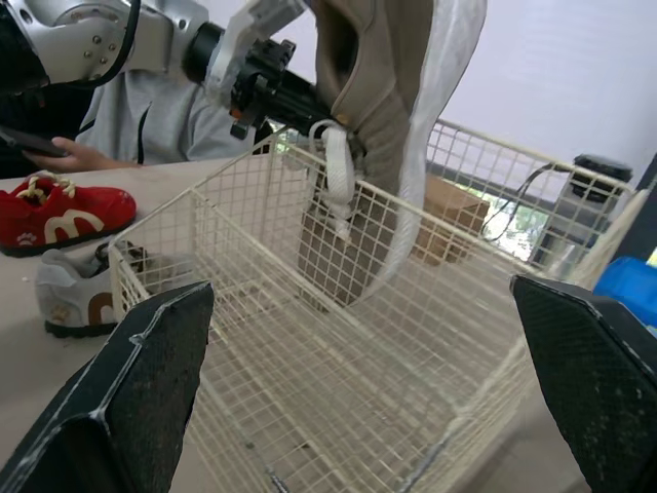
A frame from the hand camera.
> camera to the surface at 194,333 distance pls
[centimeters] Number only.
8.8
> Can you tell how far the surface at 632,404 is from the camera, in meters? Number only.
0.061
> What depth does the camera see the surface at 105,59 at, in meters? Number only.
0.271
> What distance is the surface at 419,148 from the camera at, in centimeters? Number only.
24.6
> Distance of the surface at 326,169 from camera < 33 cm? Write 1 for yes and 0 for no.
1
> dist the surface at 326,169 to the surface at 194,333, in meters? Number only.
0.178
